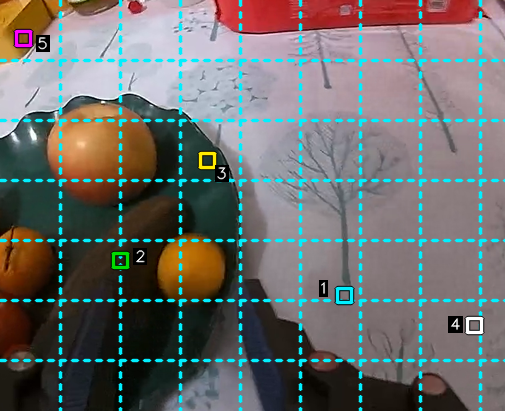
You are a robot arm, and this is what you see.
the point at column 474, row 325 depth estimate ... 17.5 centimeters
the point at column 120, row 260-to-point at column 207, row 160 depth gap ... 6.2 centimeters
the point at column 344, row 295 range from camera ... 19.4 centimeters
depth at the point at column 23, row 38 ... 37.5 centimeters
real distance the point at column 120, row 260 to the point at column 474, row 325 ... 18.9 centimeters
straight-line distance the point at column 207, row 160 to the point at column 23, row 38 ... 34.6 centimeters
